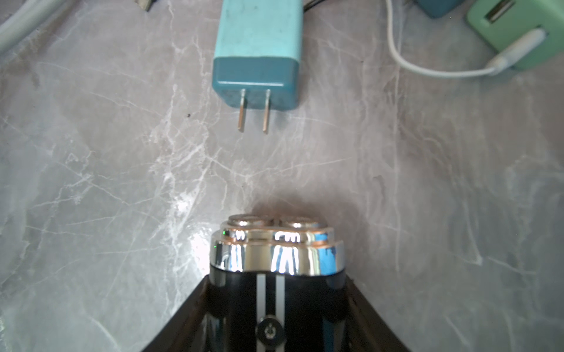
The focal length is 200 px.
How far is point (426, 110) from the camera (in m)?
0.102
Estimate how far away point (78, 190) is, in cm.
12.5
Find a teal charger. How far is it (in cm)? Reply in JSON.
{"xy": [257, 56], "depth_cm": 8.9}
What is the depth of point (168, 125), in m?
0.121
